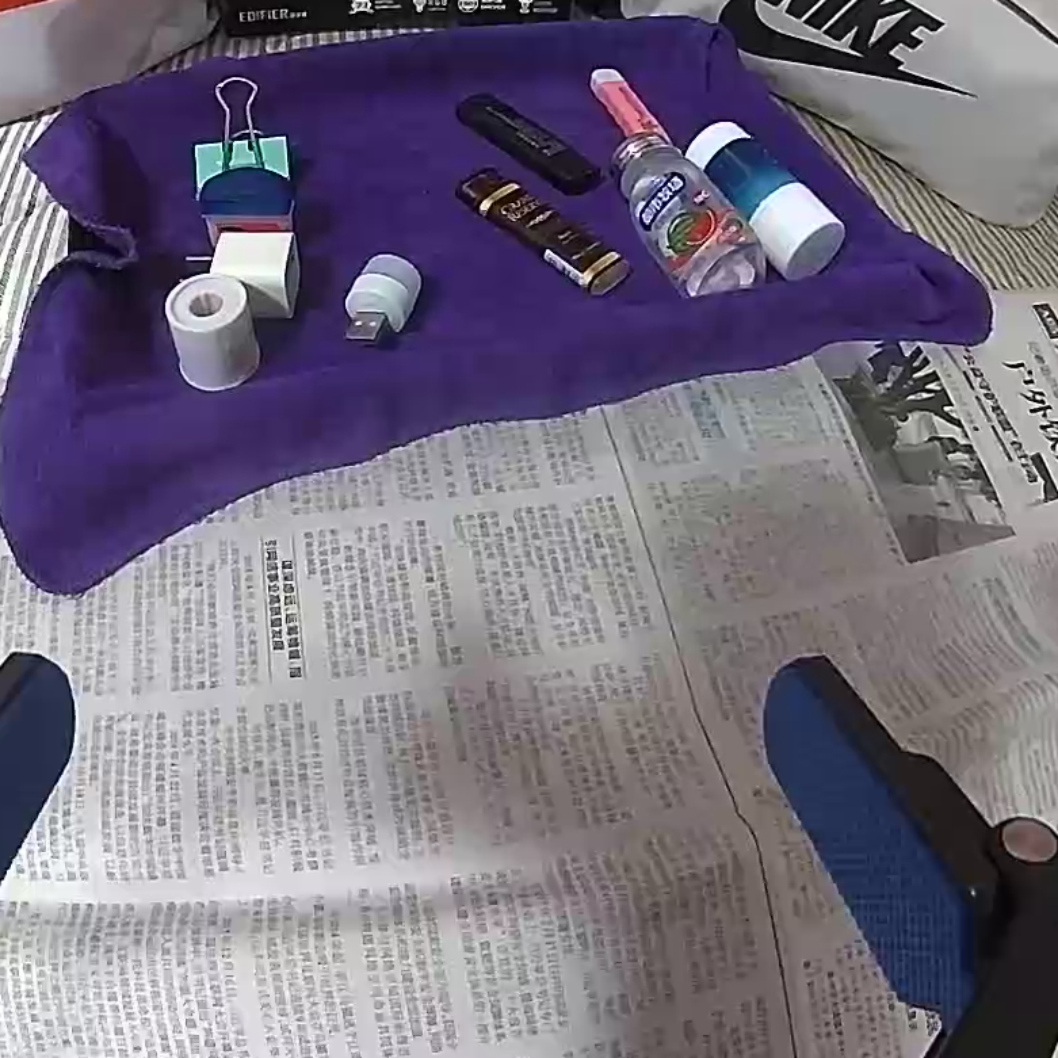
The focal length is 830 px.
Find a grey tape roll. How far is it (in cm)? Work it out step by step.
Position in the image: (206, 332)
Opposite edges: (173, 341), (253, 324)
Apparent size = √((253 - 173)² + (341 - 324)²) = 82 px
True size ≈ 2.8 cm
Depth = focal length · true size / apparent size = 830 · 2.8 / 82 = 28.3 cm
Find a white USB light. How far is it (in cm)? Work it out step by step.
Position in the image: (382, 295)
Opposite edges: (366, 343), (397, 254)
Apparent size = √((397 - 366)² + (343 - 254)²) = 94 px
True size ≈ 3.5 cm
Depth = focal length · true size / apparent size = 830 · 3.5 / 94 = 30.9 cm
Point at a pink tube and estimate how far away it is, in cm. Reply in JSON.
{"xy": [623, 102], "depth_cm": 39.1}
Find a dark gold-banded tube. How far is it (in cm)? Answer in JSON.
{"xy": [545, 230], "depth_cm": 33.0}
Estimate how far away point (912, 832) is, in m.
0.067
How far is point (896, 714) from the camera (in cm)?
22.1
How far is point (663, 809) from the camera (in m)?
0.209
